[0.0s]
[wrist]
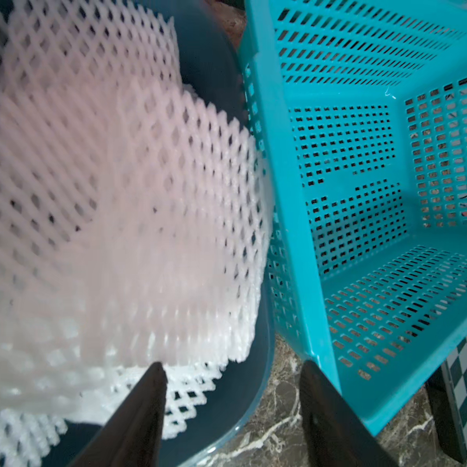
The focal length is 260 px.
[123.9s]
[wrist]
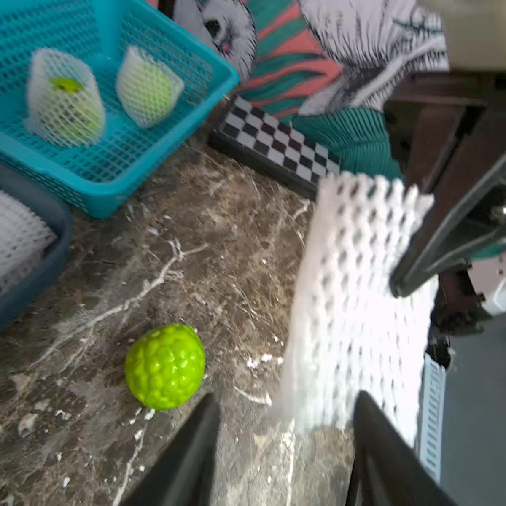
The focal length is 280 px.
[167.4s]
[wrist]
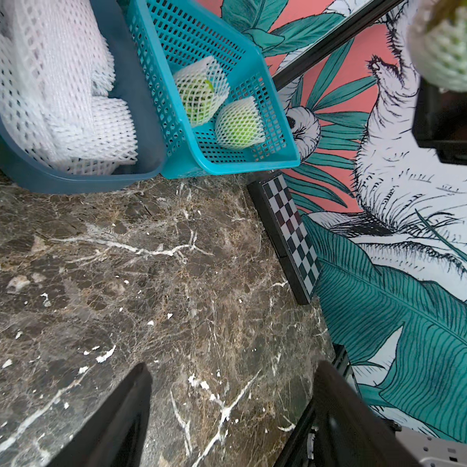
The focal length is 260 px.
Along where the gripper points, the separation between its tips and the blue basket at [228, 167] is 26.9 cm.
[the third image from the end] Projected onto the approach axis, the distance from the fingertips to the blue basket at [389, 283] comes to 15.8 cm.
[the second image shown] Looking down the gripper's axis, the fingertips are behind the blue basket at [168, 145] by 29.4 cm.
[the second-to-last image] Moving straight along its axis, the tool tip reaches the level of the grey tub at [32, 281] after 15.5 cm.
